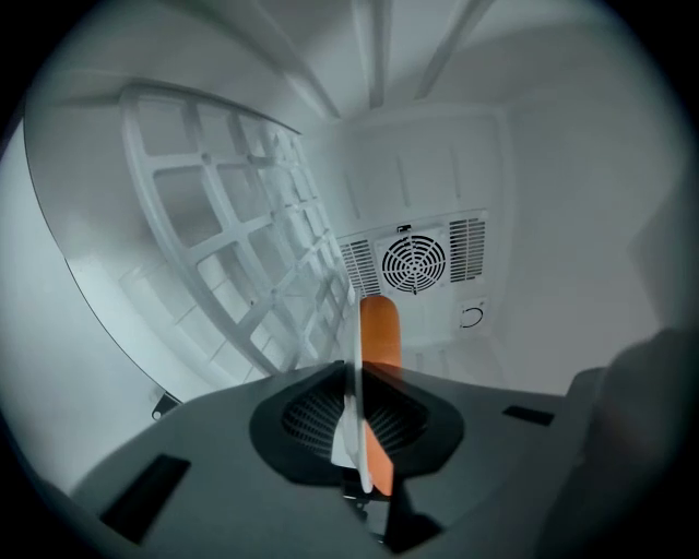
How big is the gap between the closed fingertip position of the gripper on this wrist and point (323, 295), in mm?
57

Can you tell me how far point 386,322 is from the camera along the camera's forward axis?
0.134 meters

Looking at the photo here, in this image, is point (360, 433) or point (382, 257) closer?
point (360, 433)

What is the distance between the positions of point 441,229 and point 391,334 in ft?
0.450

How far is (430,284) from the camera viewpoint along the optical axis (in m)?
0.216

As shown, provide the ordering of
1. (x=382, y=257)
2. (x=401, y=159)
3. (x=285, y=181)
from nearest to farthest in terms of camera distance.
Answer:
1. (x=285, y=181)
2. (x=401, y=159)
3. (x=382, y=257)

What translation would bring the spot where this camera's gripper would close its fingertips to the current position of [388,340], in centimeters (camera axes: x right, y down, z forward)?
(2.3, -0.5, 1.8)

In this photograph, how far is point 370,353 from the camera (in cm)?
12.2

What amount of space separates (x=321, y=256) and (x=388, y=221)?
9.3 cm

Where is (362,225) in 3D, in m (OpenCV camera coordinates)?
(0.014, -0.067, 0.192)

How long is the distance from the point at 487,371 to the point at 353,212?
0.313m

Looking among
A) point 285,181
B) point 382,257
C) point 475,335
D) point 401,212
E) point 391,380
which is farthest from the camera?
point 475,335

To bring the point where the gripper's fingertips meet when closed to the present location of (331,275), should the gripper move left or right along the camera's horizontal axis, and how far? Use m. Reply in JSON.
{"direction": "left", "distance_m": 0.026}

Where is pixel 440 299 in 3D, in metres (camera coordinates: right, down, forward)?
(0.136, 0.028, 0.230)

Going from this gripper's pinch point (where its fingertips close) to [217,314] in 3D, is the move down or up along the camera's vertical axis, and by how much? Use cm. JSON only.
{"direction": "up", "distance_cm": 4.1}

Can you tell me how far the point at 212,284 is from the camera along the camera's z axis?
18.1cm

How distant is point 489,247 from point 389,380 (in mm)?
212

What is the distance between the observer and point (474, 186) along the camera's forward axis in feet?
0.470

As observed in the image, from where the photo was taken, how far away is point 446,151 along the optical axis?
13.1cm

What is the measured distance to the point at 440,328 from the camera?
260 mm

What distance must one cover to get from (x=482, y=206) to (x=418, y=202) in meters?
0.079

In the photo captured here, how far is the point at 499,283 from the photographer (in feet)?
0.642

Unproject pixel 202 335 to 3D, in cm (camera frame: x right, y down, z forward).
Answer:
(-18.2, 6.8, 15.7)

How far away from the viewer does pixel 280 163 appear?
0.104 metres

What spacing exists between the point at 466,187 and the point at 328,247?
0.168m

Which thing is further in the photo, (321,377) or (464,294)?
(464,294)
